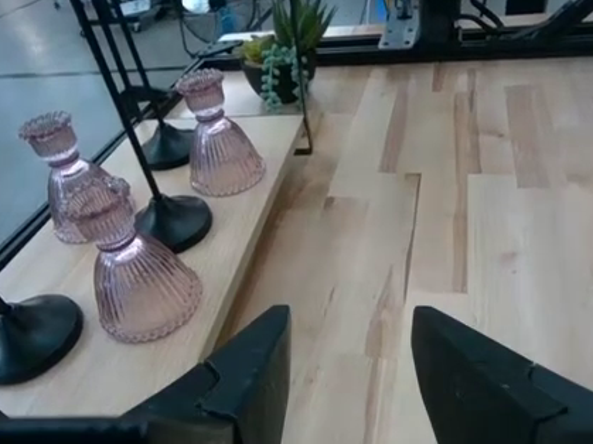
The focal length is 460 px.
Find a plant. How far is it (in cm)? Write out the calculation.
Pixel: (314, 14)
Edge pixels: (273, 13), (328, 25)
Size in pixels = √((328 - 273)² + (25 - 13)²) = 56 px
Actual size ≈ 7.3 cm
Depth = focal length × actual size / size in pixels = 460 × 7.3 / 56 = 60.0 cm
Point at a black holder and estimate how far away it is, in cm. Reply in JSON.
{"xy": [31, 333], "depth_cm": 28.3}
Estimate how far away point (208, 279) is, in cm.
32.3
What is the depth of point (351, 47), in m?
0.688
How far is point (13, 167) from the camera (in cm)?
244.3
